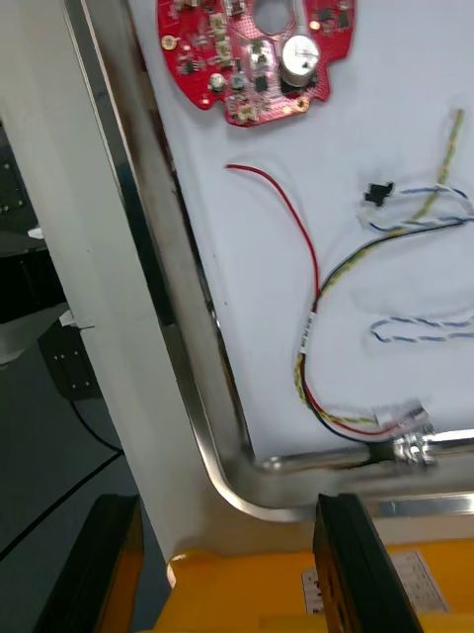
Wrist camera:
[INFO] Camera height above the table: 21.4cm.
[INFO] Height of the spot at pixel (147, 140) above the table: 1.6cm.
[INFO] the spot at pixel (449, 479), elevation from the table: 2.2cm.
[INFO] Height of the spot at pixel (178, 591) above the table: 3.4cm.
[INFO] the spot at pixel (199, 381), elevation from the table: 3.1cm.
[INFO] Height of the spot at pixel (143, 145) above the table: 1.9cm.
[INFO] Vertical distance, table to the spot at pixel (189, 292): 1.8cm.
